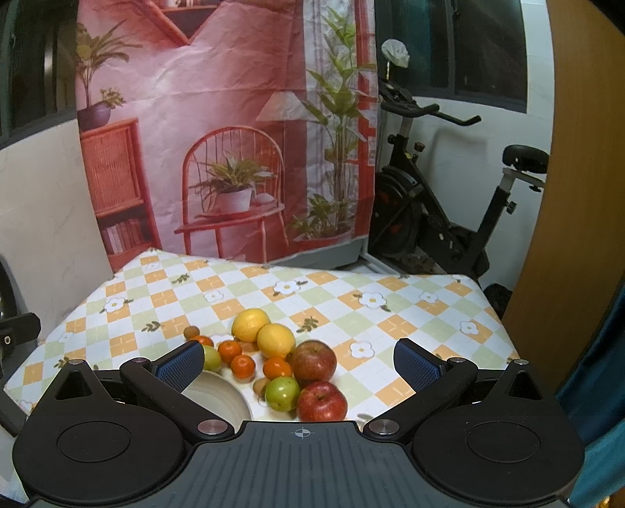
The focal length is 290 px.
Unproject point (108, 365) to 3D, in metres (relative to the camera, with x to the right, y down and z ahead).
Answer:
(-0.334, 0.161, 0.414)

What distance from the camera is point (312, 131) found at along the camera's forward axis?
111.4 cm

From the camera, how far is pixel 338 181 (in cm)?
130.0

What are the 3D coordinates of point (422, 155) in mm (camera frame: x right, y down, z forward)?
(716, -683, 1486)

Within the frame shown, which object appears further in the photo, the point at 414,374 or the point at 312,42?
the point at 312,42

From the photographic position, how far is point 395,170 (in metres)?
1.36

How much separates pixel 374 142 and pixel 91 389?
146.0 cm

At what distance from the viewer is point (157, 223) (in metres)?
0.96

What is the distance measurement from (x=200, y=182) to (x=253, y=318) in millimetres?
722

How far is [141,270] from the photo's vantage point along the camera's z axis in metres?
0.69

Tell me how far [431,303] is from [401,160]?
101.8cm

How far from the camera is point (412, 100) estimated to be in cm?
121.3

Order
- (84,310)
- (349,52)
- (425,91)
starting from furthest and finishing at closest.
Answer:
(425,91)
(349,52)
(84,310)

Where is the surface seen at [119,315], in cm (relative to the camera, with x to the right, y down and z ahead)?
(-38.3, 9.0, 53.3)

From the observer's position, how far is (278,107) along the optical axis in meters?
0.99

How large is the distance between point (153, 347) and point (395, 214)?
1.29 metres

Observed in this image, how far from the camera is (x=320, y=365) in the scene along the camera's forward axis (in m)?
0.37

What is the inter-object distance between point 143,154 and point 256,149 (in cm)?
42.2

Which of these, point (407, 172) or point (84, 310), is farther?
point (407, 172)

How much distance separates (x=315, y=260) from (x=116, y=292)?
0.98 m

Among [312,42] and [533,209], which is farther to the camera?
[533,209]

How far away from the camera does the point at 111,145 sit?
0.75m

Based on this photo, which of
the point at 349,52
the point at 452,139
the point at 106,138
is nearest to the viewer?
the point at 106,138
